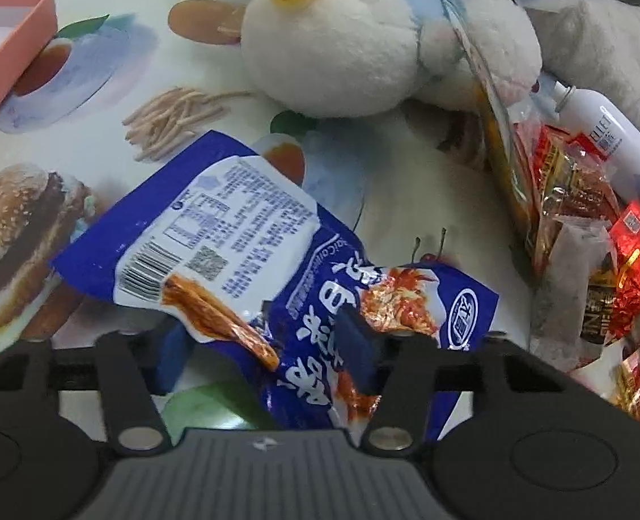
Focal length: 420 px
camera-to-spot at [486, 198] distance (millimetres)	264
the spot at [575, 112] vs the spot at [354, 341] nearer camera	spot at [354, 341]
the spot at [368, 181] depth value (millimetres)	238
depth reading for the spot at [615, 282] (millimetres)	199
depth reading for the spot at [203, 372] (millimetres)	160
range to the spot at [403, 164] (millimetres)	254
